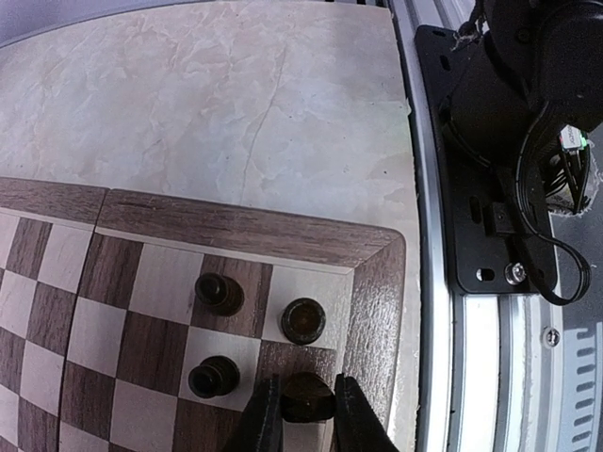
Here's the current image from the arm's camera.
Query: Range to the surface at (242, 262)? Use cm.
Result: Its depth is about 13.5 cm.
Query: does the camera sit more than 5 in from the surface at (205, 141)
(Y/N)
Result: Y
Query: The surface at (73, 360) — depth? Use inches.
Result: Approximately 4.6 in.
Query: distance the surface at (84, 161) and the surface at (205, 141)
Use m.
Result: Just about 0.085 m.
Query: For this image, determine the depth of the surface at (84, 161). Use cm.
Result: 18.0 cm, roughly.
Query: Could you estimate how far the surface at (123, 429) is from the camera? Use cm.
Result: Around 10.9 cm.
